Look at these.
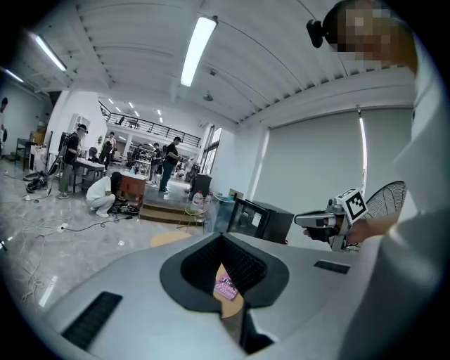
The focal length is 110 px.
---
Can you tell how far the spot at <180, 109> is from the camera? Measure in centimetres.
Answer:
230
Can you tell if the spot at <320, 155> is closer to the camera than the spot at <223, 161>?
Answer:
yes
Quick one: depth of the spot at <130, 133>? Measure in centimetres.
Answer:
468
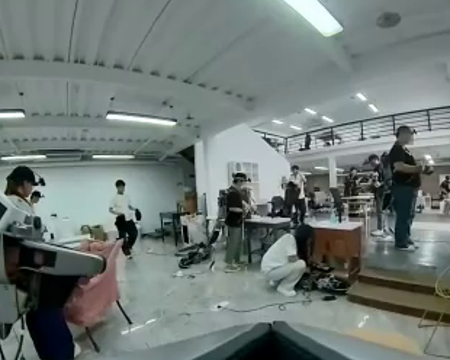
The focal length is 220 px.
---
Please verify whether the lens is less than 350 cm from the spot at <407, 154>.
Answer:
yes
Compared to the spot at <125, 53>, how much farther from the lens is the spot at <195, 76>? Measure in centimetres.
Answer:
72
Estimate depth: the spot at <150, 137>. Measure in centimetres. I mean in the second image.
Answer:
587
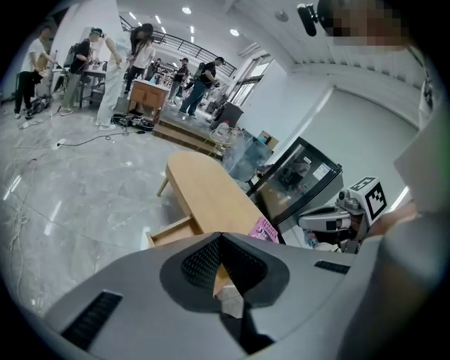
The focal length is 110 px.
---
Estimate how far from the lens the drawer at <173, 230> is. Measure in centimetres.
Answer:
45
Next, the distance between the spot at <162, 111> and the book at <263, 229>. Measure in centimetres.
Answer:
298
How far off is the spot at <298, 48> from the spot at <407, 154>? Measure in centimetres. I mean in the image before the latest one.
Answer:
196
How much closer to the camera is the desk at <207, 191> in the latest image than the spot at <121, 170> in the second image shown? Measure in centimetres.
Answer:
585
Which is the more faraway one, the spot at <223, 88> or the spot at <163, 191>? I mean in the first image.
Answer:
spot at <163, 191>
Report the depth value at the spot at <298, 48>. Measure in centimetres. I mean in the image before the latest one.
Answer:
238
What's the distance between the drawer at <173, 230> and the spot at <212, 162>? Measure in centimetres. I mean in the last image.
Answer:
65
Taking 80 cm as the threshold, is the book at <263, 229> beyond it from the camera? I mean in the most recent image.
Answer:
no
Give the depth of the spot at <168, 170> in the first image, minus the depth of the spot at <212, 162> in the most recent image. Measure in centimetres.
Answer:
216
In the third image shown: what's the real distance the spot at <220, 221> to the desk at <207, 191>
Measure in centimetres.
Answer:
20
